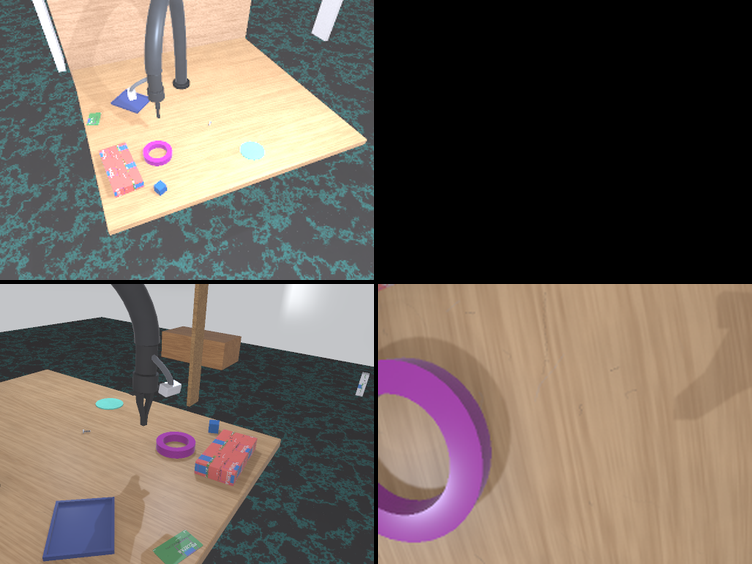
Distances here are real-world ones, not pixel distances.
Between point (655, 406) and point (426, 538), what's the distance?
16.5 cm
How far is point (688, 309) to point (499, 546)?
19.7 cm
What's the depth to point (411, 390)?
19.7 cm
Let me know the depth of point (499, 546).
24.3 cm
Is point (688, 309) less than 10 cm from the camera?
No
Depth reading at point (426, 538)?
21.7 cm
distance camera point (739, 448)
22.5 cm
Point (655, 406) — depth?
22.0 cm
